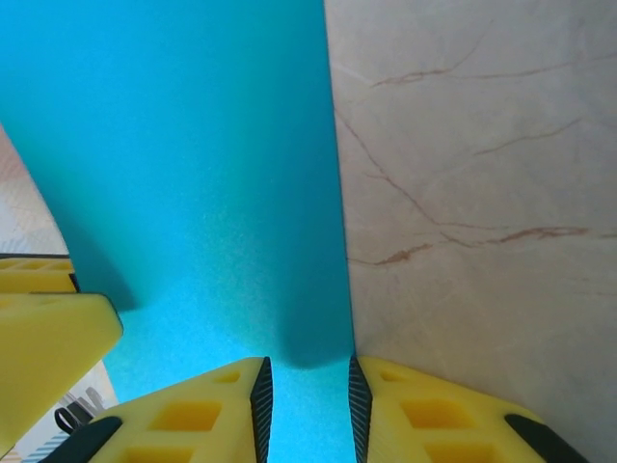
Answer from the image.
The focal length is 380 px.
forward gap from the gripper tips along the tool axis to the teal sheet at pixel (170, 124) (metres):
0.020
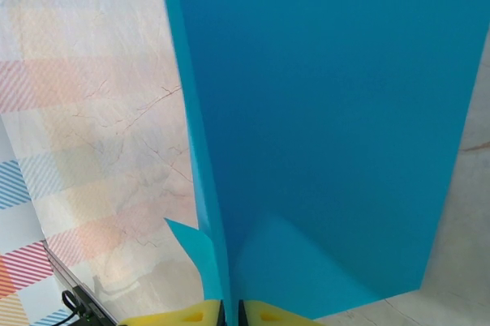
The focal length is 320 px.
forward gap from the gripper tips along the tool axis to the teal paper at pixel (326, 105) (metres):
0.016
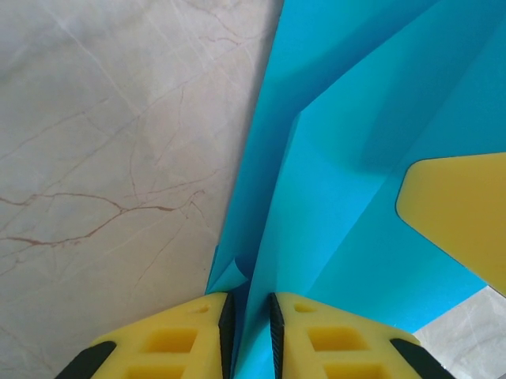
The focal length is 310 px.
forward gap from the gripper tips along the tool axis to the teal sheet at pixel (413, 71) (metres):
0.028
